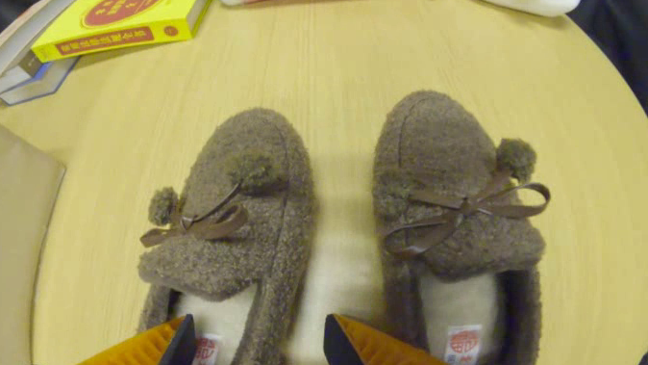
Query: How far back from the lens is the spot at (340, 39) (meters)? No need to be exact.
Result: It's roughly 0.30 m from the lens.
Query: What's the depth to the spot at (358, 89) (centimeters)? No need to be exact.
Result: The camera is 26 cm from the spot at (358, 89).
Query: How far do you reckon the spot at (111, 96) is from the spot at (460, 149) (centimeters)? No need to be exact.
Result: Close to 36 cm.
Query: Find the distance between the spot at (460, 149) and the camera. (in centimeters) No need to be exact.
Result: 15 cm or so.
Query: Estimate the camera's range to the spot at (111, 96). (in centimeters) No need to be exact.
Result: Somewhere near 29 cm.
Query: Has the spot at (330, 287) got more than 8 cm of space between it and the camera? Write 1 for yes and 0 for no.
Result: 1
